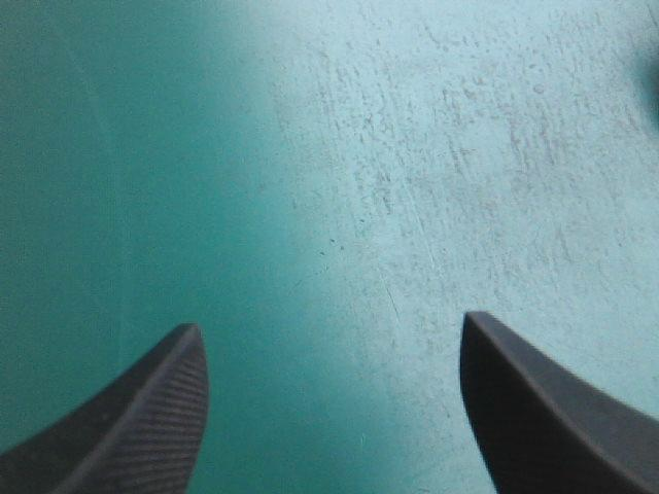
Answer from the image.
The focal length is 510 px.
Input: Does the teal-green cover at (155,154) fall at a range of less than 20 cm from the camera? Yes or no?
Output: No
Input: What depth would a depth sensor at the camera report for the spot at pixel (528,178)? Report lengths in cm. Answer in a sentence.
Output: The camera is 41.8 cm from the spot at pixel (528,178).
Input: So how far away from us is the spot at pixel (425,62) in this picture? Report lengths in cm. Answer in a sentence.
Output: The depth is 46.3 cm.
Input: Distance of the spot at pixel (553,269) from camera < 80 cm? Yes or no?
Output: Yes
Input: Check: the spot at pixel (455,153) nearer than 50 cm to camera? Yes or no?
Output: Yes
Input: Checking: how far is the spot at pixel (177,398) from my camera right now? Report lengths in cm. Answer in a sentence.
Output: I'd say 9.9 cm.
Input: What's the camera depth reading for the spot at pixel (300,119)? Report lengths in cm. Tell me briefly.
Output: Approximately 45.4 cm.
